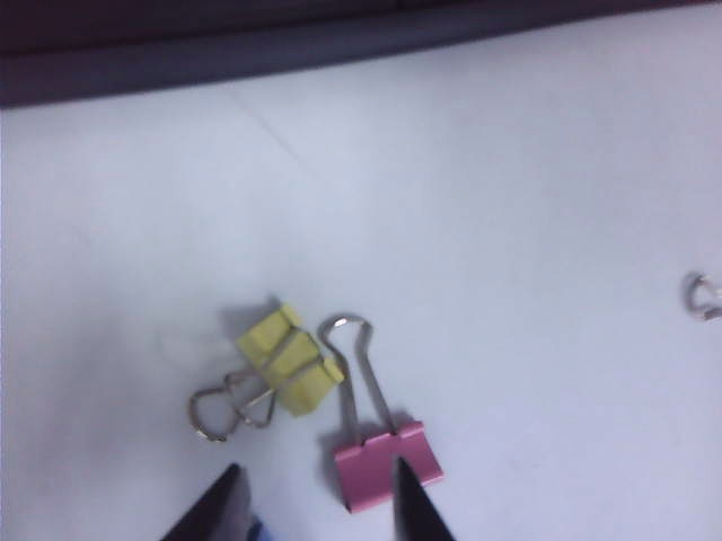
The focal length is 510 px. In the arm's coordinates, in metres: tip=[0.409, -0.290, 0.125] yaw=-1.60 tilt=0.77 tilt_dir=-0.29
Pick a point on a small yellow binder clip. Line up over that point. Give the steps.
Small yellow binder clip: pixel (299, 377)
Spot straight below the gripper: (297, 453)
Error right in the picture ≈ -0.002 m
Error up in the picture ≈ 0.018 m
Picture right, in the arm's axes = (cos(yaw), sin(yaw)) = (cos(-1.60), sin(-1.60)) = (-0.029, -1.000)
Picture up, in the arm's axes = (-sin(yaw), cos(yaw)) = (1.000, -0.029)
Move = error right * picture right + error up * picture up = -0.002 * (-0.029, -1.000) + 0.018 * (1.000, -0.029) = (0.018, 0.001) m
Target = tip + move = (0.409, -0.290) + (0.018, 0.001) = (0.427, -0.289) m
Length of the move = sqrt(0.018^2 + 0.001^2) = 0.018 m
Already lined up (within 0.02 m)? 0.018 < 0.02, so yes
